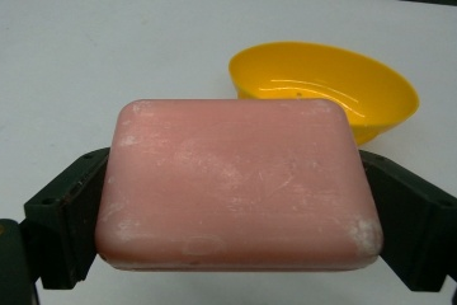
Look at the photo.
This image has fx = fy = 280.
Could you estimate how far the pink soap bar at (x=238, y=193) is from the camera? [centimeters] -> Around 7.2cm.
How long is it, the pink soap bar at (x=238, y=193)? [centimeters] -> Around 7.2cm.
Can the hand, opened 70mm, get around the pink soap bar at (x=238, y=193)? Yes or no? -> Yes.
